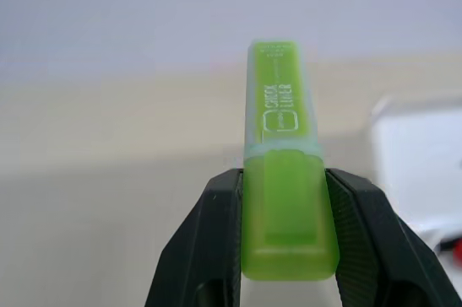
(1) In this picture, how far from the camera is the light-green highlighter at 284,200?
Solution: Roughly 8.9 centimetres.
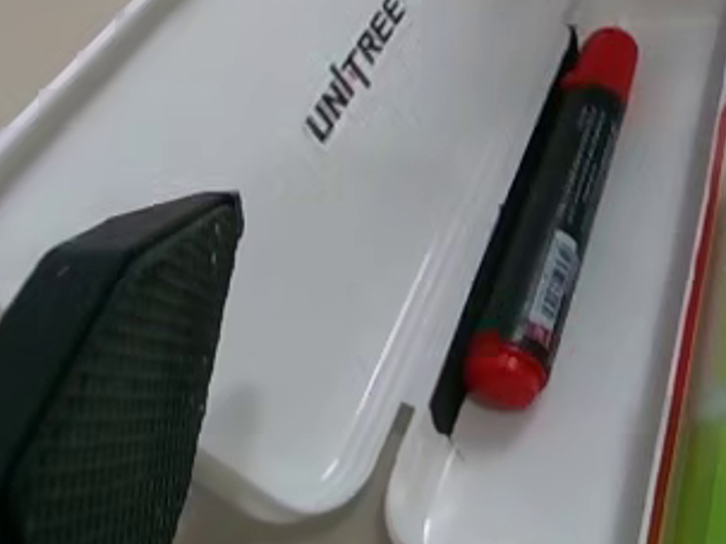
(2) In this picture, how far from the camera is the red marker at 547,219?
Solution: Roughly 21.0 centimetres.
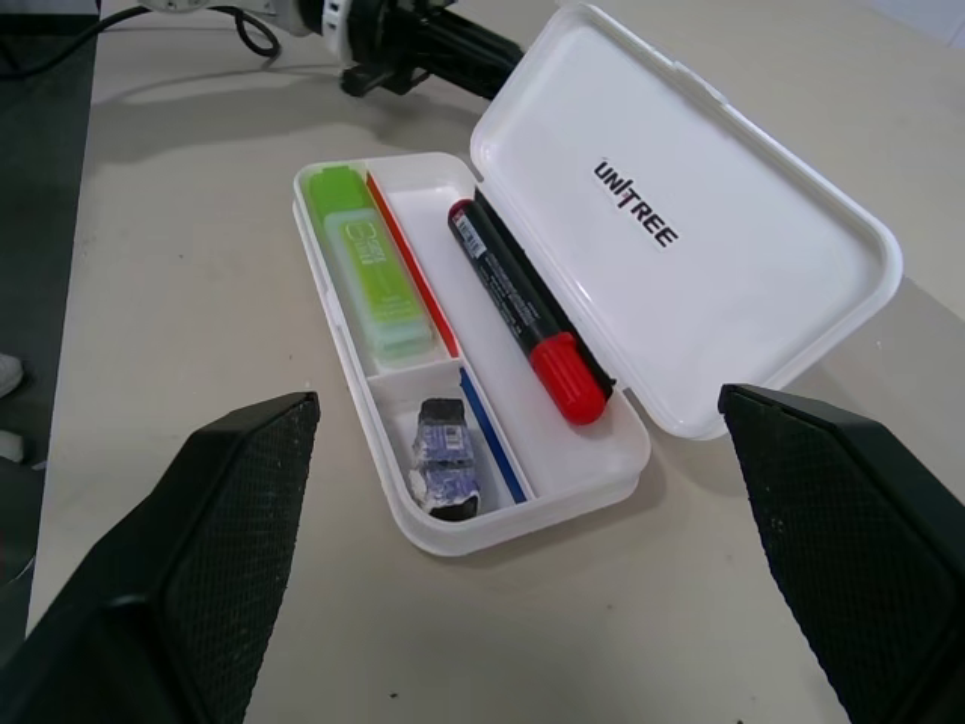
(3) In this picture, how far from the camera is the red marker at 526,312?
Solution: Roughly 23.5 centimetres.
